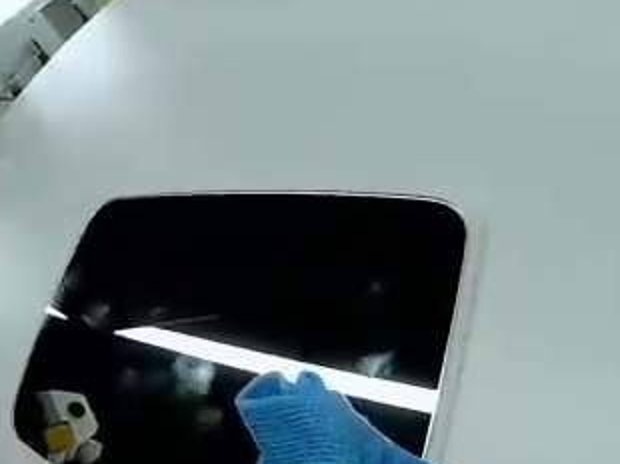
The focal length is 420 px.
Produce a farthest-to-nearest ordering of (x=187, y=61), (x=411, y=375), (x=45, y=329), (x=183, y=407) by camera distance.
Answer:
(x=187, y=61)
(x=45, y=329)
(x=183, y=407)
(x=411, y=375)

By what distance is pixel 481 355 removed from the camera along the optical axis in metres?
0.130

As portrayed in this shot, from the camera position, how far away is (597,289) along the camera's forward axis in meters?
0.129

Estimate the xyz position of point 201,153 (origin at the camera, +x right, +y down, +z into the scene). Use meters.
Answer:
(-0.067, -0.052, 0.256)

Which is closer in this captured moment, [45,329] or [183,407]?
[183,407]

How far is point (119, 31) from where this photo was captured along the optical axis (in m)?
0.574

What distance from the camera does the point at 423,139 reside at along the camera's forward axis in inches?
7.85

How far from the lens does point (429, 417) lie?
12.0 centimetres

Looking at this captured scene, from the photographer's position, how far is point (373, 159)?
20.1 cm

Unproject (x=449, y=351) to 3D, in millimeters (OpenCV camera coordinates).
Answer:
(47, 39, 132)

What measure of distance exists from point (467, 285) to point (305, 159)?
0.357ft

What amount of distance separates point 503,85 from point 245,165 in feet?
0.490

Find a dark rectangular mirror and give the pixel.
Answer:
(267,301)

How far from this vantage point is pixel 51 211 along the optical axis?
0.993ft

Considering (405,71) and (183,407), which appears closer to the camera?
(183,407)

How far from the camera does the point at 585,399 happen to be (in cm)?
10.9

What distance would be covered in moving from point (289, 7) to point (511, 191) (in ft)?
0.974
